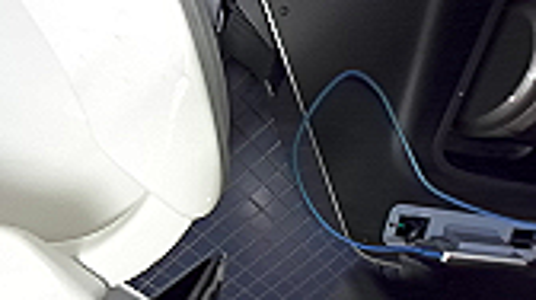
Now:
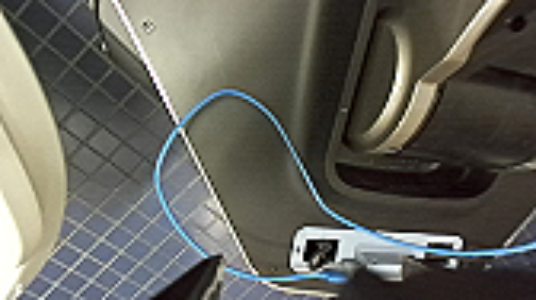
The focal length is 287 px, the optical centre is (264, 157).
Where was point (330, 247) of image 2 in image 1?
[422, 224]
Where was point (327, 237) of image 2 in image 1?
[418, 215]
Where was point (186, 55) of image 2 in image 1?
[315, 36]
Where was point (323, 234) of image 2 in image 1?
[415, 212]
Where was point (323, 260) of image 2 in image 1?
[417, 235]
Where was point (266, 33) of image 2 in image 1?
[389, 17]
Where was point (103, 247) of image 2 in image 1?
hidden
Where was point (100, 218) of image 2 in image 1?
hidden
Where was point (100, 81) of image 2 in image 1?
hidden
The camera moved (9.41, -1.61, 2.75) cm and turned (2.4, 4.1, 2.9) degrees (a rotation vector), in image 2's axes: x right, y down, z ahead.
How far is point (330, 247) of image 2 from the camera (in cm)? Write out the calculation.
Match in image 1: (422, 224)
Lens distortion: small
With the camera's turn undone = (422, 224) rotated by (-2.4, -4.1, -2.9) degrees = (401, 227)
Shift in x = 401 - 330 = 71 px
Pixels from centre = 401 - 264 = 137 px
Depth = (focal length * move right - pixels from centre * move ahead) / shift = (287 * 9.41 - 137 * 2.75) / 71 = (2700.67 - 376.75) / 71 = 2323.92 / 71 = 32.7 cm
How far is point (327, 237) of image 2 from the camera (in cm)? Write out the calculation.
Match in image 1: (418, 215)
Lens distortion: small
With the camera's turn undone = (418, 215) rotated by (-2.4, -4.1, -2.9) degrees = (397, 218)
Shift in x = 397 - 327 = 70 px
Pixels from centre = 397 - 264 = 133 px
Depth = (focal length * move right - pixels from centre * move ahead) / shift = (287 * 9.41 - 133 * 2.75) / 70 = (2700.67 - 365.75) / 70 = 2334.92 / 70 = 33.4 cm
